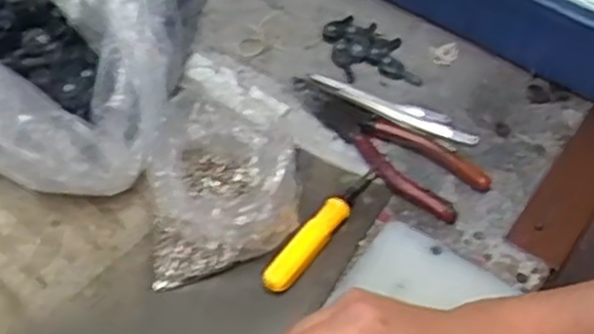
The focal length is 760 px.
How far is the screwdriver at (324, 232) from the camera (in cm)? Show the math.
Opposite edges: (371, 172), (268, 292)
Actual size parallel to the image plane ≈ 9.8 cm
Size in pixels = √((371 − 268)² + (292 − 172)²) = 158 px
Depth = focal length × actual size / size in pixels = 760 × 9.8 / 158 = 47.1 cm
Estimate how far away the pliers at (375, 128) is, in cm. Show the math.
Opposite edges: (296, 79), (488, 189)
Actual size parallel to the image plane ≈ 15.1 cm
Size in pixels = √((488 − 296)² + (189 − 79)²) = 221 px
Depth = focal length × actual size / size in pixels = 760 × 15.1 / 221 = 51.9 cm
